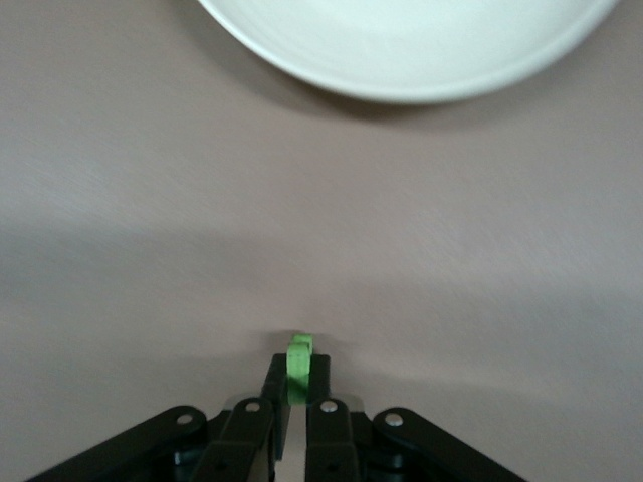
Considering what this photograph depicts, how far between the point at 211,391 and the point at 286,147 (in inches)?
4.22

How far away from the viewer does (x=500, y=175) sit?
168 mm

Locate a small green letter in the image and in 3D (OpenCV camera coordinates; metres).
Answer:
(299, 365), at (-0.009, 0.045, 0.145)

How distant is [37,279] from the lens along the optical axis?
0.161 meters

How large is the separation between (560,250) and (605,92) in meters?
0.073

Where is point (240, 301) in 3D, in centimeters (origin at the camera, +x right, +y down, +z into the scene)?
(-3.5, 2.4, 16.3)

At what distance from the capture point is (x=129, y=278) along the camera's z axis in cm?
16.2

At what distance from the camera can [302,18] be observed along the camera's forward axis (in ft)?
0.513

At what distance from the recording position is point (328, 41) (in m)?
0.157

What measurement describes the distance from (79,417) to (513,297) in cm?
18.9

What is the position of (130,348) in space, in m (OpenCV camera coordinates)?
(-0.081, 0.043, 0.161)

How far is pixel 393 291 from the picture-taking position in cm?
16.5

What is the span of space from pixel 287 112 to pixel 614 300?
16.3 cm

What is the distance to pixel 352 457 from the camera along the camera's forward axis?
0.089 m

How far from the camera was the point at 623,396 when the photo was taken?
0.168 meters
